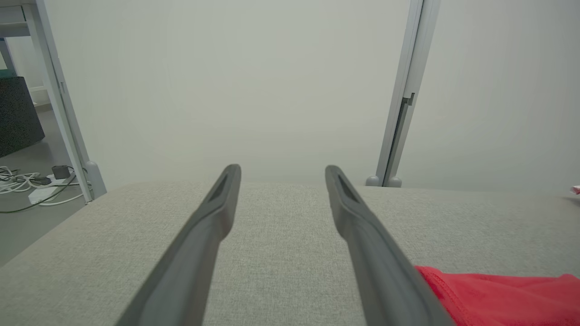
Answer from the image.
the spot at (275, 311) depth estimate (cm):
19.8
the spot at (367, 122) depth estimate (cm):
65.2
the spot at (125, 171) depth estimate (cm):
78.3
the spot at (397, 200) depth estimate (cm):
37.4
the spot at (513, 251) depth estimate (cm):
26.1
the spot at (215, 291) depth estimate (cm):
21.5
